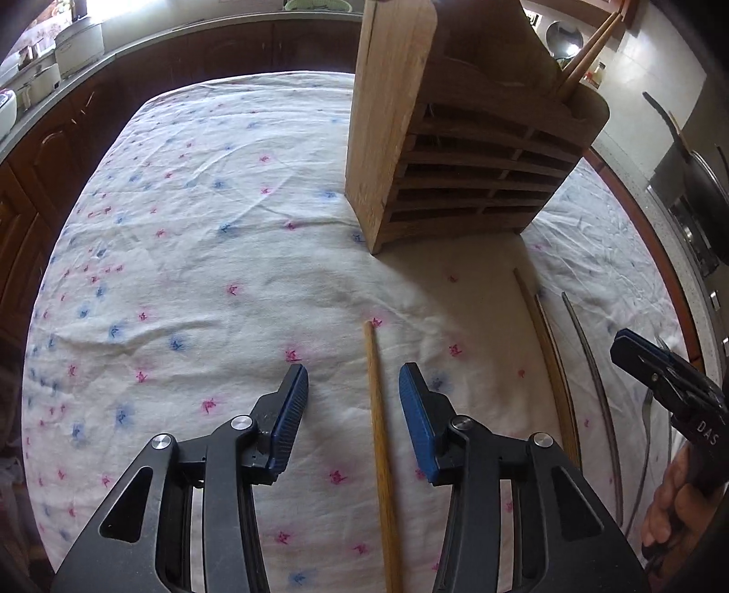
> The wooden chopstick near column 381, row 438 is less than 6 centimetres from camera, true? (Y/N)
N
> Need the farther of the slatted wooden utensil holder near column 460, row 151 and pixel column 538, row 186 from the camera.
pixel column 538, row 186
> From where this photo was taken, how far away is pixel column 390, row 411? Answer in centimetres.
12.2 centimetres
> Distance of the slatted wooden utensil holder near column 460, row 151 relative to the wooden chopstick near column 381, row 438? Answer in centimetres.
13.5 centimetres
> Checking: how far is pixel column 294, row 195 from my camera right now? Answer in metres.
0.176 metres
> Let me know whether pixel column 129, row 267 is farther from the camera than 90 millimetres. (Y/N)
Y
